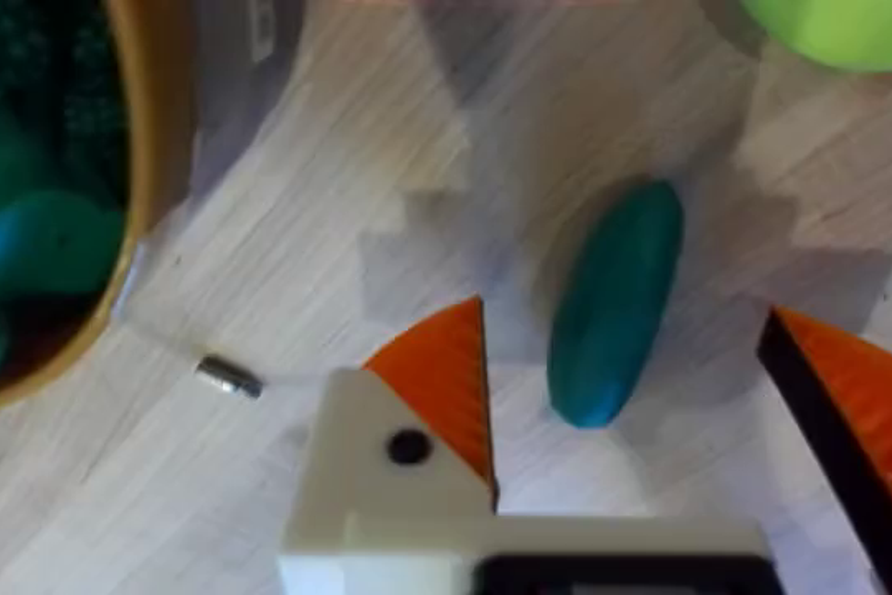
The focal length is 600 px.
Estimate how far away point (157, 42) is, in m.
0.078
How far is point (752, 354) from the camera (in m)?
0.223
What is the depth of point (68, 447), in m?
0.252
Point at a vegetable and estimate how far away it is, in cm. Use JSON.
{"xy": [615, 304], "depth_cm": 17.7}
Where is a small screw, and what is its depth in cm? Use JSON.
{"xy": [228, 379], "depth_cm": 22.7}
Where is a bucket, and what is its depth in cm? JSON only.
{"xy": [81, 197], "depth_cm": 10.0}
